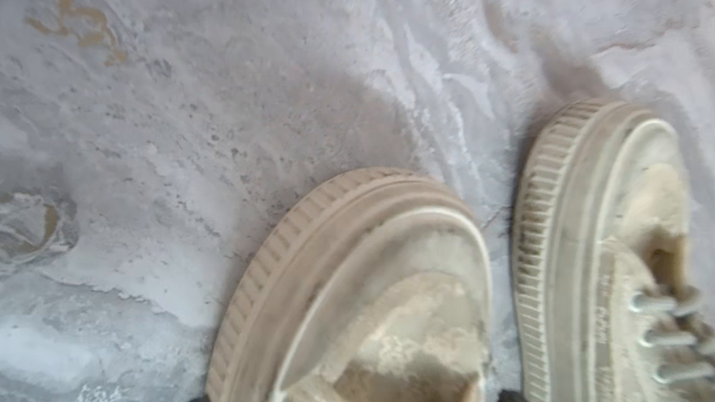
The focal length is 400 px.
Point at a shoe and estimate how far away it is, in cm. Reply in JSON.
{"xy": [350, 358], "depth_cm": 12.2}
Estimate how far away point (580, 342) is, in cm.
18.4
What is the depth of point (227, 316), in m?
0.14
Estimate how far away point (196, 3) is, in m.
0.14
